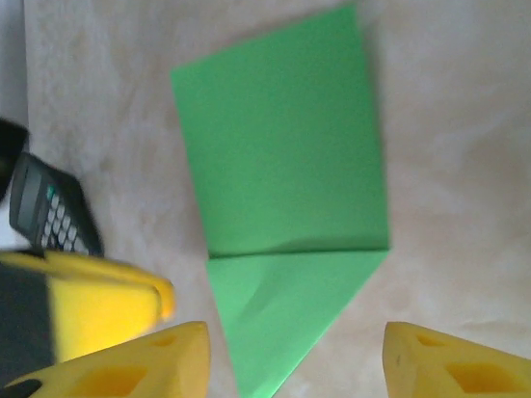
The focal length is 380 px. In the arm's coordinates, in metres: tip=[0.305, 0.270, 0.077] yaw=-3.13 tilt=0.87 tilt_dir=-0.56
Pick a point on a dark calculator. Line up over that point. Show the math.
Dark calculator: pixel (46, 208)
Going straight down, the gripper lands at: (424, 289)
Offset right in the image ≈ -0.395 m
Offset up in the image ≈ 0.019 m
Image right, in the arm's axes = (cos(yaw), sin(yaw)) = (cos(-3.13), sin(-3.13)) = (-1.000, -0.012)
Image up, in the arm's axes = (-sin(yaw), cos(yaw)) = (0.012, -1.000)
Move = offset right × image right + offset up × image up = -0.395 × (-1.000, -0.012) + 0.019 × (0.012, -1.000) = (0.395, -0.014) m
Target = tip + move = (0.305, 0.270) + (0.395, -0.014) = (0.700, 0.256) m
Distance to move = √(0.395² + (-0.014)²) = 0.395 m
Already lined up (within 0.02 m)? 0.395 ≥ 0.02, so no
